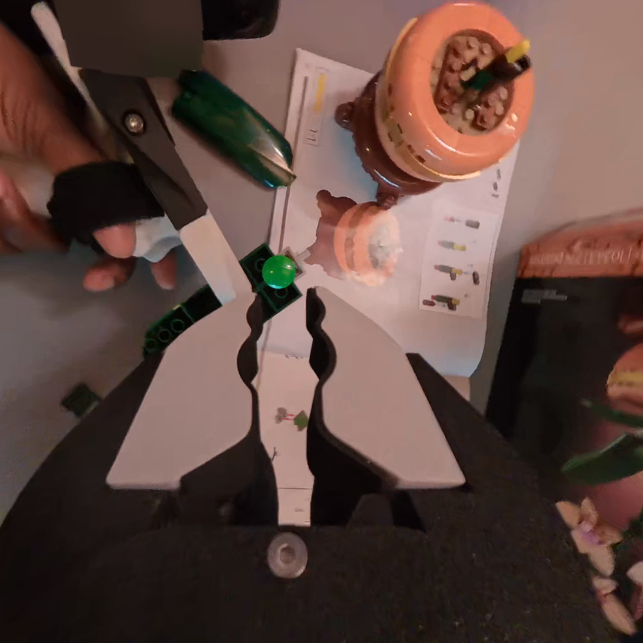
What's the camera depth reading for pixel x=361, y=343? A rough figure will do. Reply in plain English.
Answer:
It's roughly 10 centimetres from the lens.
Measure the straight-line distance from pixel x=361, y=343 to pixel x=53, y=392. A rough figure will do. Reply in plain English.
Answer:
roughly 20 centimetres
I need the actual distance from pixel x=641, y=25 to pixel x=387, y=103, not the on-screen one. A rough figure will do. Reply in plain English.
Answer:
About 28 centimetres apart.
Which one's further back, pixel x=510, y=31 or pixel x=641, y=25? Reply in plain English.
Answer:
The farther one is pixel x=641, y=25.
